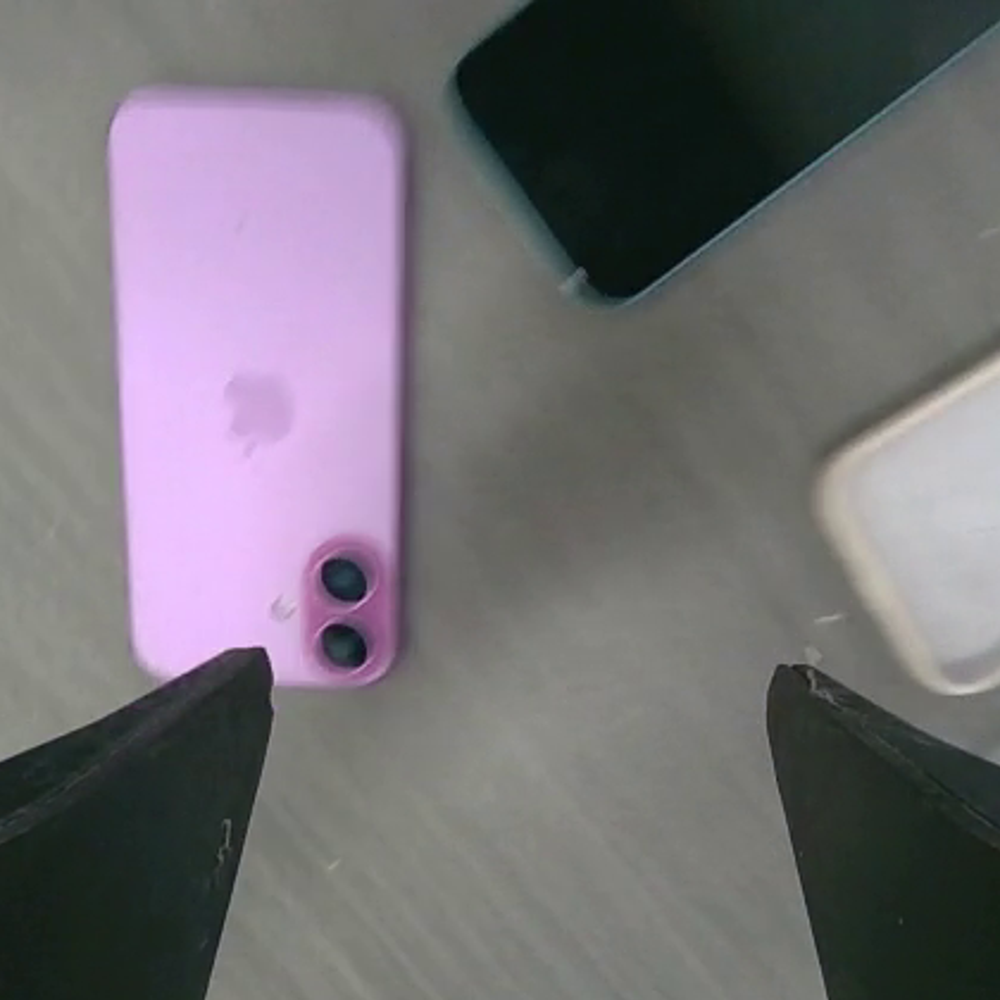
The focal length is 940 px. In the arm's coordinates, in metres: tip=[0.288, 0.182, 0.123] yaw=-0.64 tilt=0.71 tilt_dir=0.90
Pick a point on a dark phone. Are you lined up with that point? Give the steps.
Dark phone: pixel (648, 120)
Going straight down, the gripper lands at: (511, 573)
Error right in the picture ~ 0.033 m
Error up in the picture ~ 0.112 m
Picture right, in the arm's axes = (cos(yaw), sin(yaw)) = (cos(-0.64), sin(-0.64)) = (0.802, -0.597)
Picture up, in the arm's axes = (-sin(yaw), cos(yaw)) = (0.597, 0.802)
Move = error right * picture right + error up * picture up = 0.033 * (0.802, -0.597) + 0.112 * (0.597, 0.802) = (0.093, 0.070) m
Target = tip + move = (0.288, 0.182) + (0.093, 0.070) = (0.381, 0.252) m
Length of the move = sqrt(0.093**2 + 0.070**2) = 0.116 m
Lined up (within 0.02 m)? 0.116 >= 0.02, so no
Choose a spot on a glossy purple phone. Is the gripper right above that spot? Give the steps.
Glossy purple phone: pixel (255, 201)
Going straight down, the gripper lands at: (511, 573)
Error right in the picture ~ -0.062 m
Error up in the picture ~ 0.093 m
Picture right, in the arm's axes = (cos(yaw), sin(yaw)) = (cos(-0.64), sin(-0.64)) = (0.802, -0.597)
Picture up, in the arm's axes = (-sin(yaw), cos(yaw)) = (0.597, 0.802)
Move = error right * picture right + error up * picture up = -0.062 * (0.802, -0.597) + 0.093 * (0.597, 0.802) = (0.006, 0.112) m
Target = tip + move = (0.288, 0.182) + (0.006, 0.112) = (0.294, 0.294) m
Length of the move = sqrt(0.006**2 + 0.112**2) = 0.112 m
Lined up (within 0.02 m)? 0.112 >= 0.02, so no
